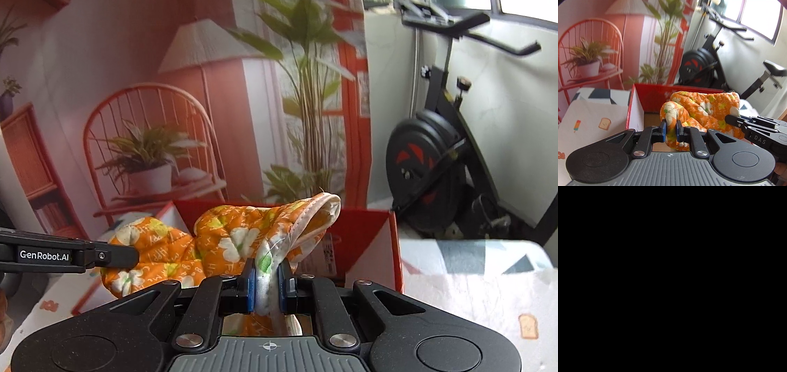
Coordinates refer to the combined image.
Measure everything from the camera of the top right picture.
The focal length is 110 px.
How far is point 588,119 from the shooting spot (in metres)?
0.29

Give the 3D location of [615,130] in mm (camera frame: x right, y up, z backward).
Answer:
(-175, -108, -294)

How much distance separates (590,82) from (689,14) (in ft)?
2.69

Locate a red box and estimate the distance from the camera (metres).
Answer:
(652, 98), 0.327 metres

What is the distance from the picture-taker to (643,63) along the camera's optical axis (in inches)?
27.07

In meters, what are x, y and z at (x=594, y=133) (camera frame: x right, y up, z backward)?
(-0.242, -0.118, -0.264)

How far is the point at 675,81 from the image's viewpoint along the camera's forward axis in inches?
55.10

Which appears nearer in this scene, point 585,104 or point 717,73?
point 585,104

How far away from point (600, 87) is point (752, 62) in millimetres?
1330

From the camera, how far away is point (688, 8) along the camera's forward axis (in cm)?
56.1

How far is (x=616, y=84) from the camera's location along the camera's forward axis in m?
0.66

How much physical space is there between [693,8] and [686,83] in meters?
0.82

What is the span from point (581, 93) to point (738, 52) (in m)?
1.34

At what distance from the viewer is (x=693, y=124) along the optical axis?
0.17 metres

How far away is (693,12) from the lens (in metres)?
0.61

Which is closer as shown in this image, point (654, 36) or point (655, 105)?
point (655, 105)

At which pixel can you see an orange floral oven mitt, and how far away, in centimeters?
(702, 108), 20.6 centimeters

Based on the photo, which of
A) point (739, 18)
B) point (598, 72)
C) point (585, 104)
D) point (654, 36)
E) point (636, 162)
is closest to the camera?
point (636, 162)

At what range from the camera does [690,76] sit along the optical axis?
115.7 centimetres
